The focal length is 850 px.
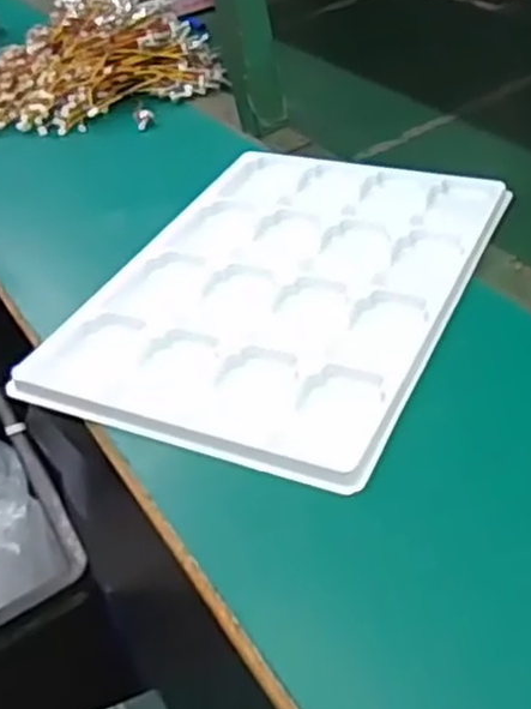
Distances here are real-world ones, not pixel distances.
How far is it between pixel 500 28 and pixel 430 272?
1.963ft

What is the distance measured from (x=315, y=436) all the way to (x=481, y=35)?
0.781m

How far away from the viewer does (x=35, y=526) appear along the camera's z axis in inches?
34.55

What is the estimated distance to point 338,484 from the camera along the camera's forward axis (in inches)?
21.29

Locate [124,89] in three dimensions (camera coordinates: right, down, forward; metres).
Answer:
(-0.175, -0.326, 1.033)

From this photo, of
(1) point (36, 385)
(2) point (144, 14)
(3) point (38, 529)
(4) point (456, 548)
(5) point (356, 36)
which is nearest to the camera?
(4) point (456, 548)

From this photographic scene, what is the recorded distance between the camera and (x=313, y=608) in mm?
498

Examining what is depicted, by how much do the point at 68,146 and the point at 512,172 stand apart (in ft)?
1.686

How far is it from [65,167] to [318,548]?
608mm

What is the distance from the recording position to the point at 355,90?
3.212 feet

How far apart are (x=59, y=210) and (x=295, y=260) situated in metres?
0.309

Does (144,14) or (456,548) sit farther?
(144,14)

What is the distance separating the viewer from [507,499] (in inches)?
20.08

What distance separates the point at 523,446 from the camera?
52.4 centimetres

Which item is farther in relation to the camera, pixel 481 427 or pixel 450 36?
pixel 450 36

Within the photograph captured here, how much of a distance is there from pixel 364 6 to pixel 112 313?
0.756 m

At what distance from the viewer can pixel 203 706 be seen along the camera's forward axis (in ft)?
2.491

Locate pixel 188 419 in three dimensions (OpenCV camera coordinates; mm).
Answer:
(-51, 42, 597)

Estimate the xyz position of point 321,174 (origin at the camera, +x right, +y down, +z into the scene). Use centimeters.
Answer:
(5.5, -17.8, 82.6)

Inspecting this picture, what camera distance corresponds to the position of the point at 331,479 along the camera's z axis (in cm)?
54.3

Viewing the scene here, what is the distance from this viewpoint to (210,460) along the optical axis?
57.2 centimetres

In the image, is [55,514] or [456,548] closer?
[456,548]

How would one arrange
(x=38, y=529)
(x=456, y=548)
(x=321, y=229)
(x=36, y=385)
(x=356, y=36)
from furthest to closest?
(x=356, y=36), (x=38, y=529), (x=321, y=229), (x=36, y=385), (x=456, y=548)
